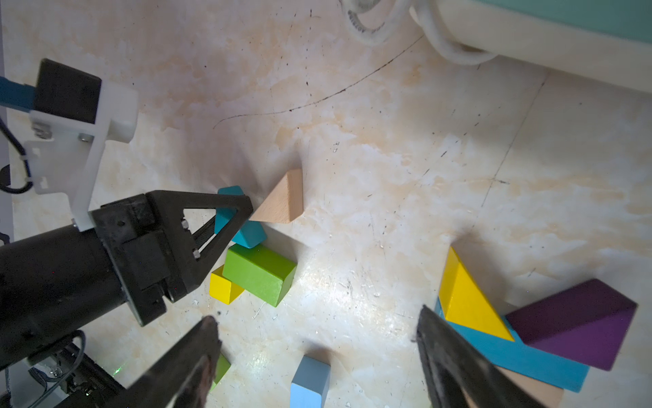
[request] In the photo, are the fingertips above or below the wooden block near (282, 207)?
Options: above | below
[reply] below
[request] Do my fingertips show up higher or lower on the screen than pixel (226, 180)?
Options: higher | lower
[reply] lower
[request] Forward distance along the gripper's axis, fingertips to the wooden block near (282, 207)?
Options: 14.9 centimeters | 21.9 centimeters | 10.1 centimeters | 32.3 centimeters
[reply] 10.1 centimeters
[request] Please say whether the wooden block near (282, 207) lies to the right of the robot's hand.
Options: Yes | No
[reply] No
